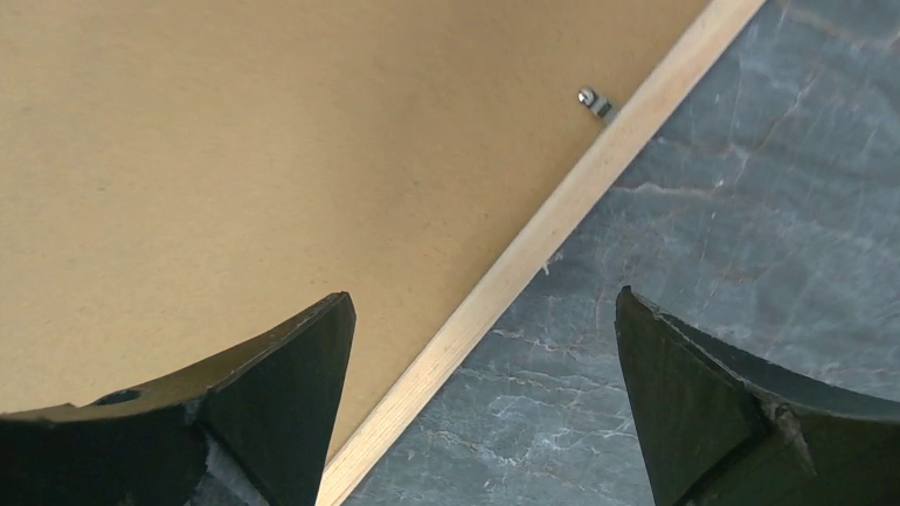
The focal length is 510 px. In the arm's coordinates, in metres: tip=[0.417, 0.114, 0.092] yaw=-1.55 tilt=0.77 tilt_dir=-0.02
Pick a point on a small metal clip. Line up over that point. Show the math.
Small metal clip: pixel (595, 103)
Where the gripper would land: (479, 264)
Error right in the picture ≈ 0.049 m
Error up in the picture ≈ 0.069 m
Picture right, in the arm's axes = (cos(yaw), sin(yaw)) = (cos(-1.55), sin(-1.55)) = (0.021, -1.000)
Picture up, in the arm's axes = (-sin(yaw), cos(yaw)) = (1.000, 0.021)
Move = error right × picture right + error up × picture up = 0.049 × (0.021, -1.000) + 0.069 × (1.000, 0.021) = (0.070, -0.048) m
Target = tip + move = (0.417, 0.114) + (0.070, -0.048) = (0.487, 0.066) m
Length of the move = √(0.070² + (-0.048)²) = 0.085 m
Lined up already (within 0.02 m)? 0.085 ≥ 0.02, so no
